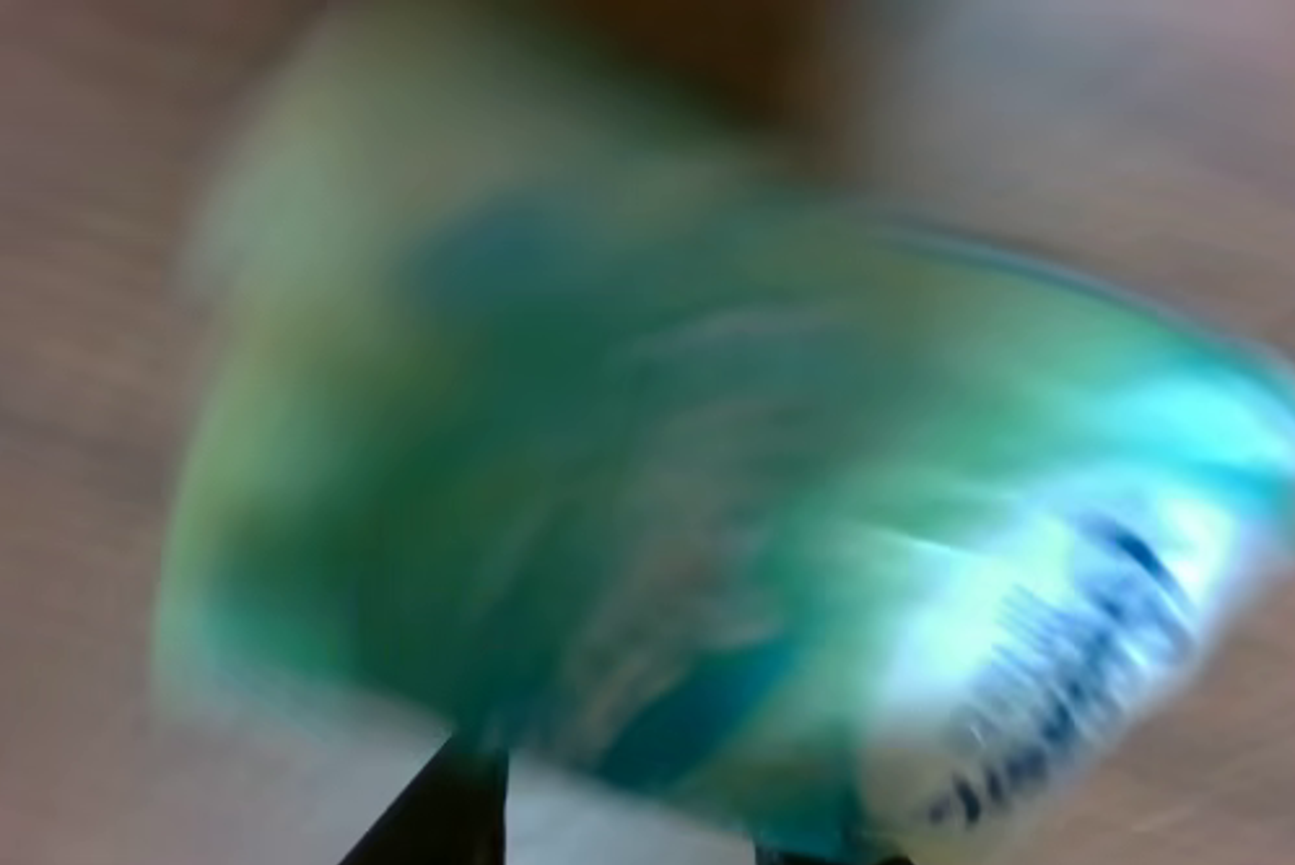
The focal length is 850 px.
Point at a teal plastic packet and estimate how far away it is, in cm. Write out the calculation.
Location: (714, 481)
Edge pixels: (229, 325), (1251, 599)
Size in pixels = √((1251 − 229)² + (599 − 325)²) = 1058 px
Physical size ≈ 10.9 cm
Distance = focal length × physical size / size in pixels = 850 × 10.9 / 1058 = 8.8 cm
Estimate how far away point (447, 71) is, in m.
0.070
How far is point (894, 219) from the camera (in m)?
0.073
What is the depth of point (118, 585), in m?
0.099
